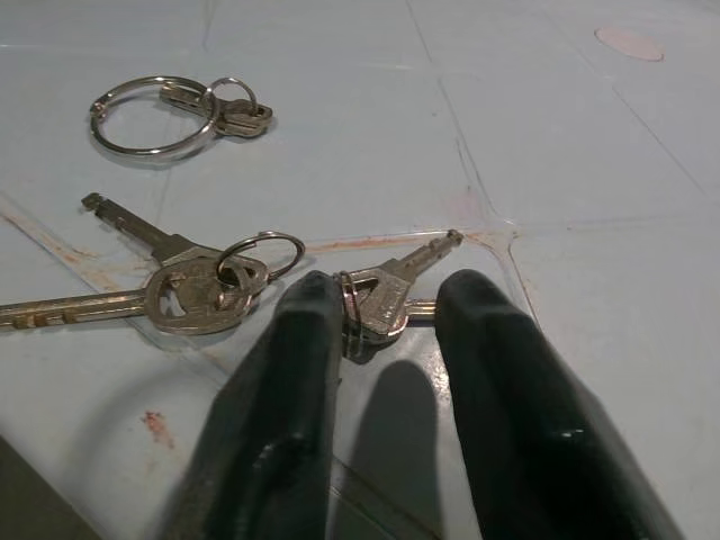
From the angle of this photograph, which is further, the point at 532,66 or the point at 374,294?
the point at 532,66

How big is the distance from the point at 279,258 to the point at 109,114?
0.09 meters

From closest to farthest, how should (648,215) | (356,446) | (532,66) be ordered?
(356,446) < (648,215) < (532,66)

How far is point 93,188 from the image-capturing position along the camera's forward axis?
0.447 ft

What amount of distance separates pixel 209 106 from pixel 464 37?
0.545ft

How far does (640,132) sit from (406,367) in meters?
0.19

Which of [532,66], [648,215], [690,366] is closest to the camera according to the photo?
[690,366]

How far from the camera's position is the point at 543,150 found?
195 mm

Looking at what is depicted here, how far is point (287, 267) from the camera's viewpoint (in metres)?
0.13

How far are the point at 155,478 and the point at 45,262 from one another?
0.212ft

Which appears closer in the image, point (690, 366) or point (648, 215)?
point (690, 366)

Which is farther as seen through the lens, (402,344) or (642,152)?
(642,152)

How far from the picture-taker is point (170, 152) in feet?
0.48

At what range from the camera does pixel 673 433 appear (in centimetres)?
11.6

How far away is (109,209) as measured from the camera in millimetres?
131

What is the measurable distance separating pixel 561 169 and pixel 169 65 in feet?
0.54

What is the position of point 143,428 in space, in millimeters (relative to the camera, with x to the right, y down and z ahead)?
(-45, 34, 95)

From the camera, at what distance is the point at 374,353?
114 mm

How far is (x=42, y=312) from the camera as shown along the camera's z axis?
0.348ft

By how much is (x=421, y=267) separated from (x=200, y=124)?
0.10m

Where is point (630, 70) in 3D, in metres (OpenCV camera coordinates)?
(0.164, -0.117, 0.277)

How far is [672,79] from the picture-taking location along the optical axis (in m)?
0.28

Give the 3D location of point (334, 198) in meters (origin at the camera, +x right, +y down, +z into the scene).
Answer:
(-0.008, -0.021, 0.151)
